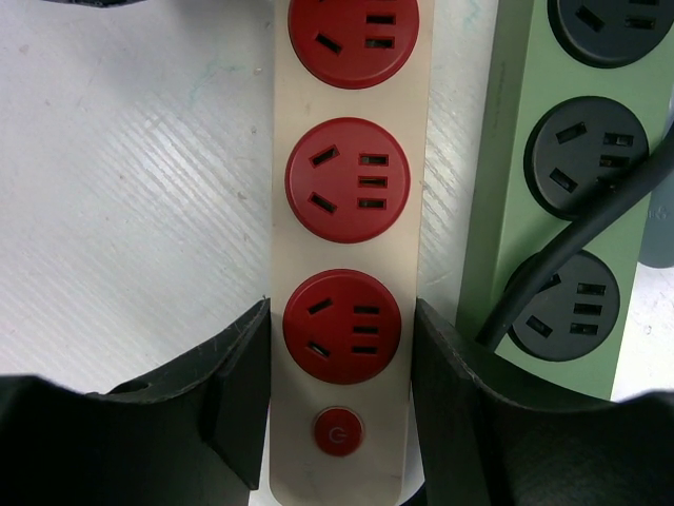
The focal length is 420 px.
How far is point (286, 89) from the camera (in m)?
0.119
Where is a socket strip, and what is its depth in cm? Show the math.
Pixel: (305, 477)
Edge pixels: (271, 251), (417, 253)
Span in pixels = √((417 − 271)² + (253 − 251)²) = 146 px
Physical span ≈ 4.4 cm
Distance = focal length × physical span ÷ span in pixels = 420 × 4.4 ÷ 146 = 12.7 cm
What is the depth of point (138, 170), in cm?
14.9
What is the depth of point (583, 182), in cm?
12.2
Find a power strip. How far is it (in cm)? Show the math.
Pixel: (352, 84)
Edge pixels: (272, 251), (418, 254)
Span in pixels = √((418 − 272)² + (254 − 251)²) = 146 px
Physical span ≈ 4.4 cm
Distance = focal length × physical span ÷ span in pixels = 420 × 4.4 ÷ 146 = 12.7 cm
